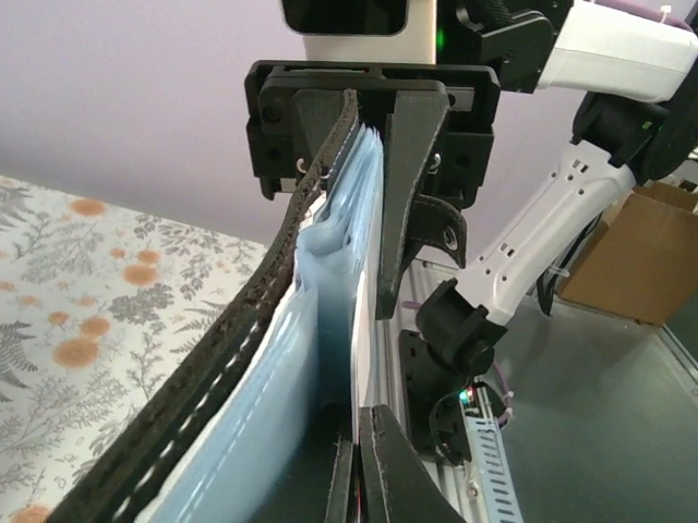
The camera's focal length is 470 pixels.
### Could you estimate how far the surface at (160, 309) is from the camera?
~57.2 centimetres

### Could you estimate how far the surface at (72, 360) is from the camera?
~47.7 centimetres

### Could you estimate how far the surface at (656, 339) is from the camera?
~87.5 centimetres

